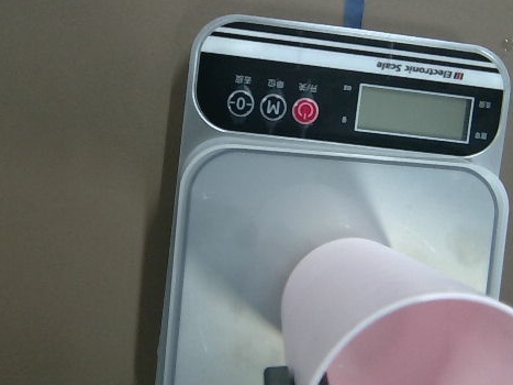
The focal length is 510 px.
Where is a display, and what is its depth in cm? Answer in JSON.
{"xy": [387, 110], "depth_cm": 23.2}
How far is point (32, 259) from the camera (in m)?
0.24
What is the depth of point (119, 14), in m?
0.24
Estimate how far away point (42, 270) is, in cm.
24.3
